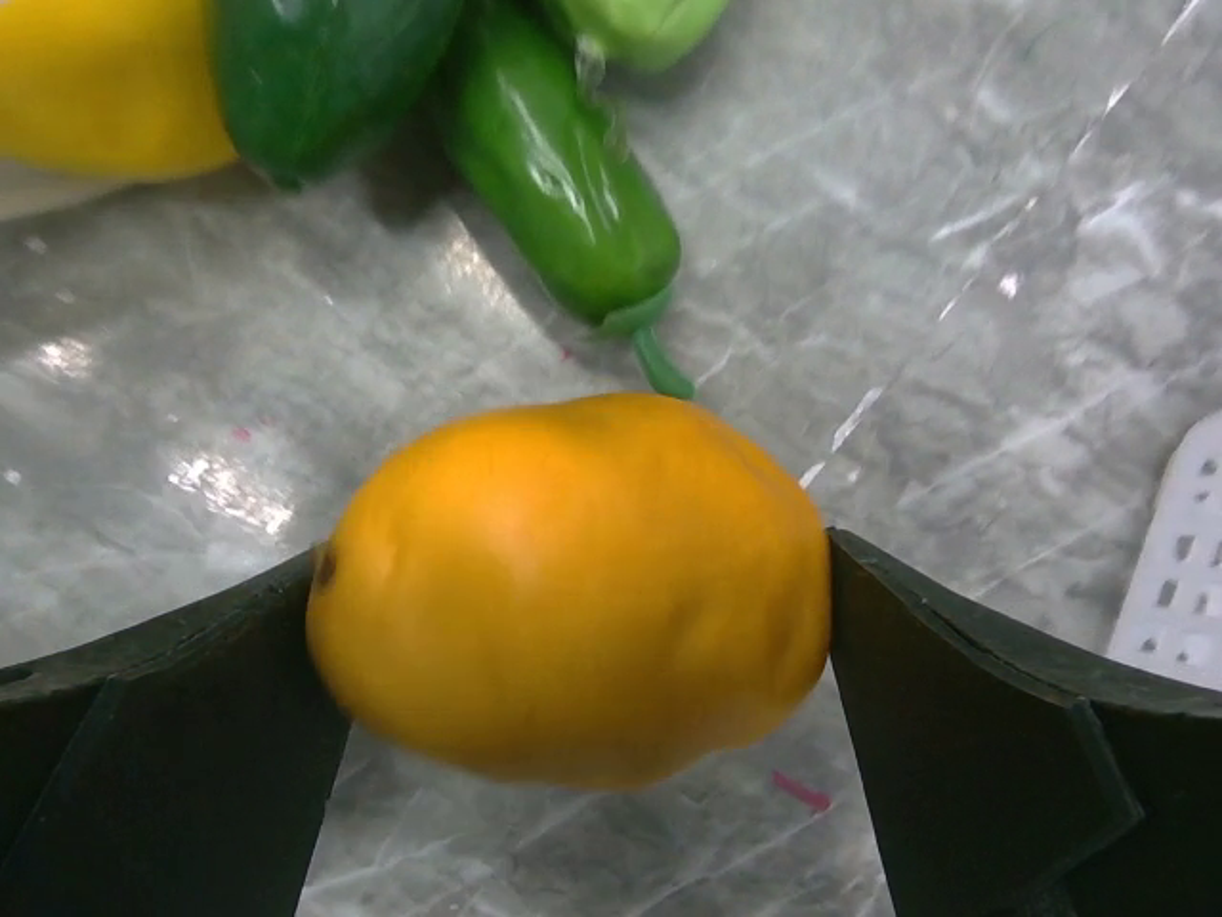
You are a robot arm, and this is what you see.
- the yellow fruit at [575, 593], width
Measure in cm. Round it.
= 6
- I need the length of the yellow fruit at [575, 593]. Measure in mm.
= 84
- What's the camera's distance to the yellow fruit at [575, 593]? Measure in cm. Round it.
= 10
